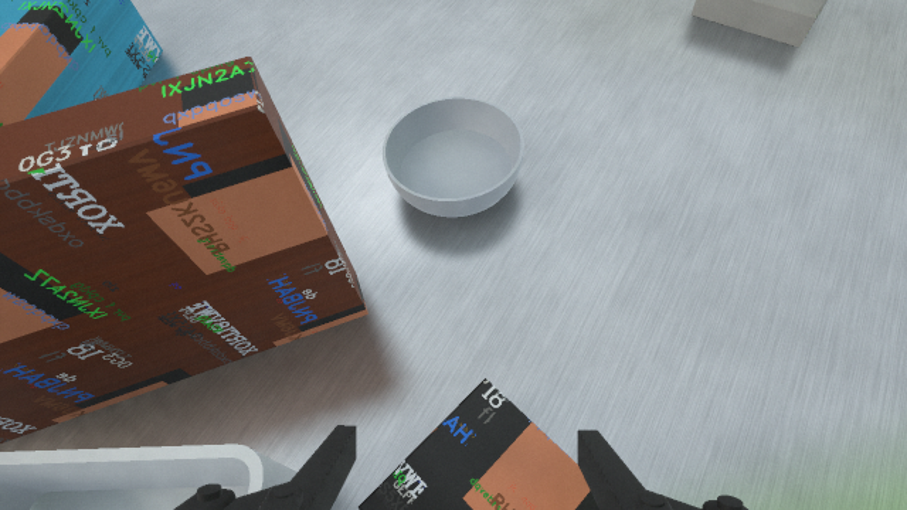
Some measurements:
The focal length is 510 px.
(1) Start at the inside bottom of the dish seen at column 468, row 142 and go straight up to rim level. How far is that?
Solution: roughly 1.8cm
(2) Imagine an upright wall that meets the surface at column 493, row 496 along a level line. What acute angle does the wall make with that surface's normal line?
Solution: roughly 0°
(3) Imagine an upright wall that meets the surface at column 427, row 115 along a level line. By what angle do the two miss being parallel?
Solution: roughly 7°
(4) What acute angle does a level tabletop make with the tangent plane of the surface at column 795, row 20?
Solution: roughly 88°
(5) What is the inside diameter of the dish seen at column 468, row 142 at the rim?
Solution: roughly 6.6cm
